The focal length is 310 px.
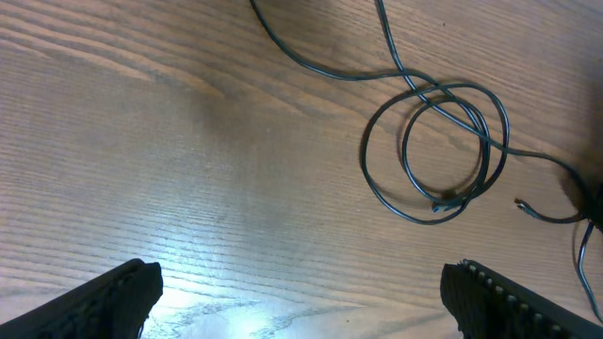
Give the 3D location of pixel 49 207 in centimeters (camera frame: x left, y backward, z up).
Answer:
(20.3, -24.2, -3.0)

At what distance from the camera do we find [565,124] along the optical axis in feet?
1.23

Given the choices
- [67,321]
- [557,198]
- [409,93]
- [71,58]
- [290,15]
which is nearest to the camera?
[67,321]

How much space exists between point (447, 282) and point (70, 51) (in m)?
0.30

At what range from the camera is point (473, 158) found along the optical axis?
1.124ft

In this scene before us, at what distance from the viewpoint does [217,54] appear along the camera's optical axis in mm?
271

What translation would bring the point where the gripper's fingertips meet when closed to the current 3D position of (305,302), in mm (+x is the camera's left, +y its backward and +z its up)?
(-3, -203, -96)

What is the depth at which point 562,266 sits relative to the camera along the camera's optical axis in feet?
1.25

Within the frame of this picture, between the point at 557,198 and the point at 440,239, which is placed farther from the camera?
the point at 557,198

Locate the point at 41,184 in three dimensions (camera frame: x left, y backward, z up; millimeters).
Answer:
(208, -240, -11)

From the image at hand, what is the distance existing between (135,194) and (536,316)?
0.27 m

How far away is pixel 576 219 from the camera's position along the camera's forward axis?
1.262 feet

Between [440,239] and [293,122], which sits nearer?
[293,122]

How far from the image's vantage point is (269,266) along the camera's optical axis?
28.8 centimetres

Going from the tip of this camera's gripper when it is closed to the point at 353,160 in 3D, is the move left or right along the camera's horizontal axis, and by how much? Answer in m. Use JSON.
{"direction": "right", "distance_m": 0.051}

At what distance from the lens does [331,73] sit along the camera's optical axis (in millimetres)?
296

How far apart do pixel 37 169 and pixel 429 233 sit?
365 mm

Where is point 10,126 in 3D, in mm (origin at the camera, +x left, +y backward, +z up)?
(226, -234, 33)

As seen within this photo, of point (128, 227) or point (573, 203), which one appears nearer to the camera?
point (128, 227)

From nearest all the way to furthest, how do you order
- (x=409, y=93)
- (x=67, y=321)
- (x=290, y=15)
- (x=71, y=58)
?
(x=67, y=321) → (x=71, y=58) → (x=290, y=15) → (x=409, y=93)

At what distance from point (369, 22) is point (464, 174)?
19.4cm

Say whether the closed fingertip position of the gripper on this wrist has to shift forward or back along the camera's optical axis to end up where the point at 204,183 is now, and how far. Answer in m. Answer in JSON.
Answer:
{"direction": "forward", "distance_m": 0.176}

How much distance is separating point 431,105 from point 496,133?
0.09 meters

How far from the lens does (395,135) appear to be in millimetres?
317

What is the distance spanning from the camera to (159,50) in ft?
0.85

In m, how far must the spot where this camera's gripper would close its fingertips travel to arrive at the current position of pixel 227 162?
0.20

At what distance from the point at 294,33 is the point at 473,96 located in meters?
0.21
